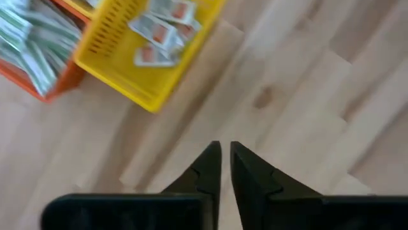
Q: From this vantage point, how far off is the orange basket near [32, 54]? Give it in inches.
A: Around 9.8 inches.
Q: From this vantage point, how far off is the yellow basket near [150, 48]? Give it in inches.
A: Around 11.1 inches.
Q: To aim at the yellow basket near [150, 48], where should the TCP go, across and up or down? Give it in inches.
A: Slide 3.4 inches to the left and 1.9 inches up.
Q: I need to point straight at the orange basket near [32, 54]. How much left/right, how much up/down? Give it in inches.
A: Translate 8.8 inches to the left and 1.6 inches up.
